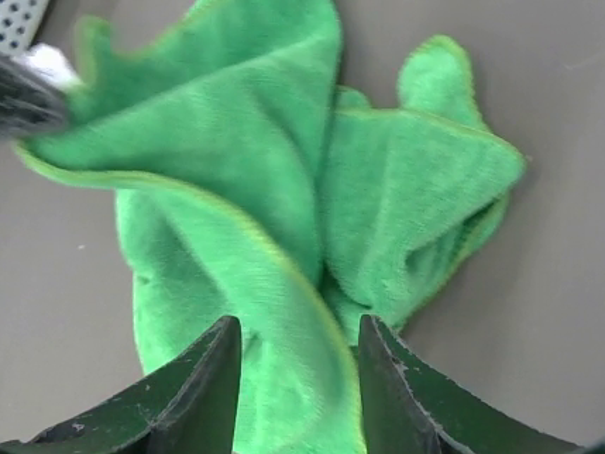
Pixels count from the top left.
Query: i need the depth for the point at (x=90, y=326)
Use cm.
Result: 33.1
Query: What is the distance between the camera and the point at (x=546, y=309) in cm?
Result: 22.3
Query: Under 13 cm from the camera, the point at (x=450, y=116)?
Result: No.
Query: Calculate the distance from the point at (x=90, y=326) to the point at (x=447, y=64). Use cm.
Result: 24.8
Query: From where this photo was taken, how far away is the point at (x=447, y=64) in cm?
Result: 24.6
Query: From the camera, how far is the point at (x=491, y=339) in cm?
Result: 22.9
